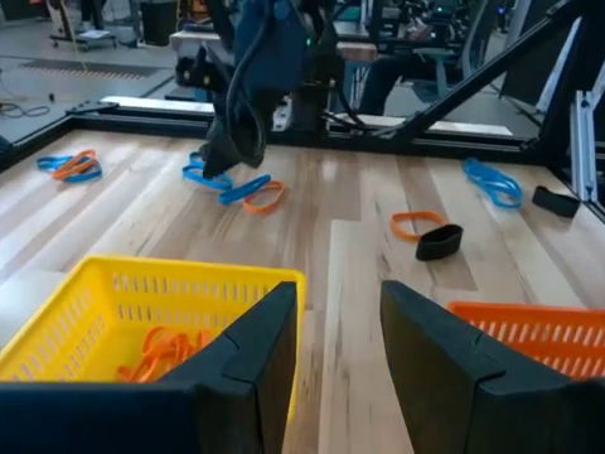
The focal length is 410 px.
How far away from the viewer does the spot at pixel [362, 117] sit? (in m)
0.714

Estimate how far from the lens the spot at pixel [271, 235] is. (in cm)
41.4

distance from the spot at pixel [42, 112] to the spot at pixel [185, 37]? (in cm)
238.9

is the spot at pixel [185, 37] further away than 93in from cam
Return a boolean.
False

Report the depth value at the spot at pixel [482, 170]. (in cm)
55.4

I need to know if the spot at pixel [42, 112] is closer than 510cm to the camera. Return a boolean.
True

